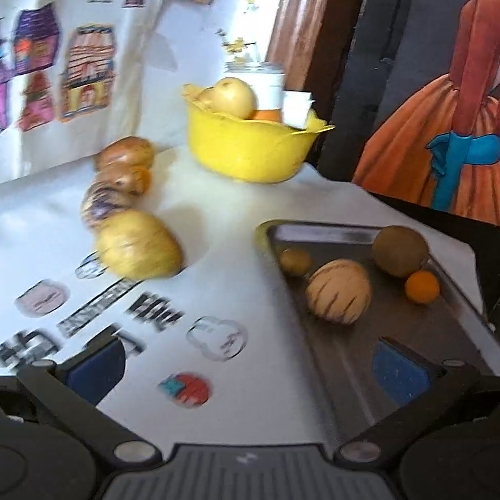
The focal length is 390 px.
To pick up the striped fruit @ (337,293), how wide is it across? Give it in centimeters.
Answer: It's about 5.1cm across.
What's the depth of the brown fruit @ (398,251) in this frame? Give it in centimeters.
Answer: The brown fruit @ (398,251) sits about 36.5cm away.
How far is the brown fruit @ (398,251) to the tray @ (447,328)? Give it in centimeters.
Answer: Somewhere around 9.2cm.
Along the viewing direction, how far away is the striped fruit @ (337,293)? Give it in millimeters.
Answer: Looks like 288mm.
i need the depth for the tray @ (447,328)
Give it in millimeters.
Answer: 322mm from the camera.
